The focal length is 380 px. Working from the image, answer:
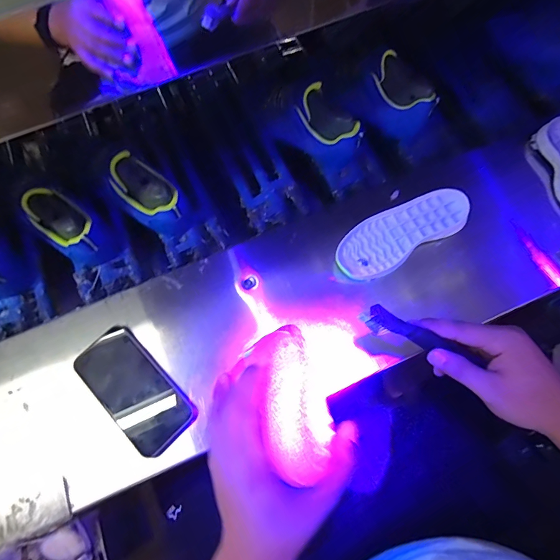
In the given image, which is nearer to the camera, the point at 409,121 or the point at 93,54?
the point at 93,54

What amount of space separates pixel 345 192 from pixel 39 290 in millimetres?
507

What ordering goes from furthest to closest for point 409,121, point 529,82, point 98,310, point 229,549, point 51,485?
point 529,82, point 409,121, point 98,310, point 51,485, point 229,549

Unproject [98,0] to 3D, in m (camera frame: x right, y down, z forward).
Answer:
(-0.230, -0.354, 0.488)

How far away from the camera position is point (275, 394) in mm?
290

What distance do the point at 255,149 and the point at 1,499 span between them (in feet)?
1.984

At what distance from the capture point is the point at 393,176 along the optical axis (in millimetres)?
685

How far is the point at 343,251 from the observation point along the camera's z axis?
0.537 metres

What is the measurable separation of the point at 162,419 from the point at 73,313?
198 millimetres

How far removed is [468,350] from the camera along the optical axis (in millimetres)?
358

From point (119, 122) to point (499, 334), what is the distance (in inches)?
26.60

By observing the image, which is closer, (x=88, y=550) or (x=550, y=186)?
(x=88, y=550)

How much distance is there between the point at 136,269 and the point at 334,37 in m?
0.629

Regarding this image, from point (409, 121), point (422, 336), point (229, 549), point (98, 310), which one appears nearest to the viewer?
point (229, 549)

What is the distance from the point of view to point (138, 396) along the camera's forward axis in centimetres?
48.3

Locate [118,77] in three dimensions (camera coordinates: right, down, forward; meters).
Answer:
(-0.228, -0.286, 0.542)

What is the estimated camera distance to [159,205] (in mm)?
541

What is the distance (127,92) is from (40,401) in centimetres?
44.2

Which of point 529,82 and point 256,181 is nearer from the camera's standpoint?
point 256,181

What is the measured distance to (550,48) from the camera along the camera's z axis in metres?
0.721

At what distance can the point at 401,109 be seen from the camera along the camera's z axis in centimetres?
60.5

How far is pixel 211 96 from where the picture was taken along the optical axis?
2.364 feet

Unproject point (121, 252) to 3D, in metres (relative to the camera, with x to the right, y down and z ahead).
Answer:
(-0.252, -0.043, 0.612)
